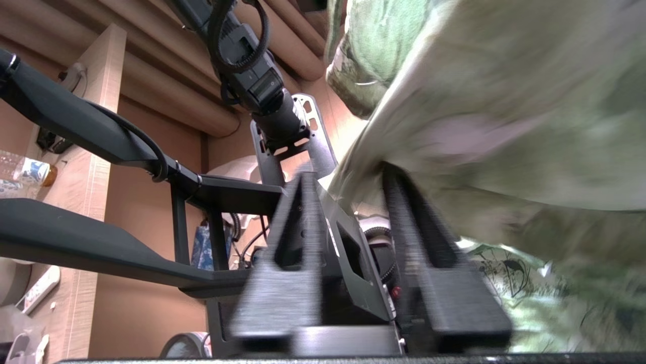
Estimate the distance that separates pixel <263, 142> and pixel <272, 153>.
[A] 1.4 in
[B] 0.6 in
[A]
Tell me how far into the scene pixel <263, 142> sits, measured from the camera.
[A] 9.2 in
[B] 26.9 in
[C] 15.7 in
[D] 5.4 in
[B]
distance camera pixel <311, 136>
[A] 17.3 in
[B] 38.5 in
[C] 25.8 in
[C]
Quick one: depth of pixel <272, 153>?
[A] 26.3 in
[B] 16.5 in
[A]
